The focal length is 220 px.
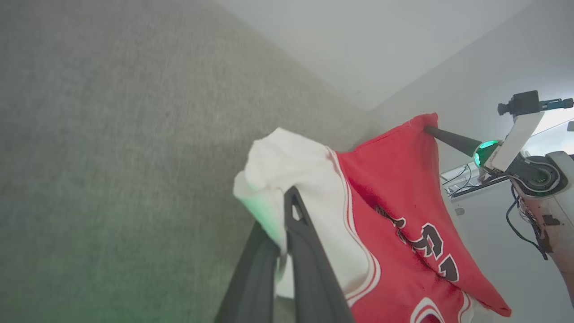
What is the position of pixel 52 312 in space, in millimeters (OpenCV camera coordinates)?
(-80, 54, 69)

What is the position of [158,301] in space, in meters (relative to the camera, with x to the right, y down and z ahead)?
(-0.053, 0.061, 0.089)

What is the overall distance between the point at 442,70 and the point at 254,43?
673 mm

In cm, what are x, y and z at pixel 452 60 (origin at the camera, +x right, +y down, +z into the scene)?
(47.6, -27.0, 60.8)

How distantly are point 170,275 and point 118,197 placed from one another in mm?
40

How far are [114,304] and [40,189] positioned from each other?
5.2 centimetres

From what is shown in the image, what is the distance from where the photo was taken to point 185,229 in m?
0.104

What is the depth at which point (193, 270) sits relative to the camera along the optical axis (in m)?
0.100

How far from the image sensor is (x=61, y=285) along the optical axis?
2.87 inches

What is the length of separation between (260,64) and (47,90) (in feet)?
0.441

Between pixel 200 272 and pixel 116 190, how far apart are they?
52 mm

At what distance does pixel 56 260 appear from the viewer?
74mm

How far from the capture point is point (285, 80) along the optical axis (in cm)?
19.9

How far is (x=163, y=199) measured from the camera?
10.3 cm

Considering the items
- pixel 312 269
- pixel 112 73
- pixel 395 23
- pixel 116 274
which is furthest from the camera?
pixel 395 23

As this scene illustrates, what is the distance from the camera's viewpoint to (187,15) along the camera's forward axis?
157 millimetres

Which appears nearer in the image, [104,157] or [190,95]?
[104,157]

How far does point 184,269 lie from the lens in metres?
0.098

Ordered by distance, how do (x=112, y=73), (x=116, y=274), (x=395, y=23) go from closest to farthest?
(x=116, y=274), (x=112, y=73), (x=395, y=23)

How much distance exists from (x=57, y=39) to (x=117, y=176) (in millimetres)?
74

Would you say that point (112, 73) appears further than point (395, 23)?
No

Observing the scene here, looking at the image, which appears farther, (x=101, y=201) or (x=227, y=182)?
(x=227, y=182)

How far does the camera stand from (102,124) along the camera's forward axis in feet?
0.318
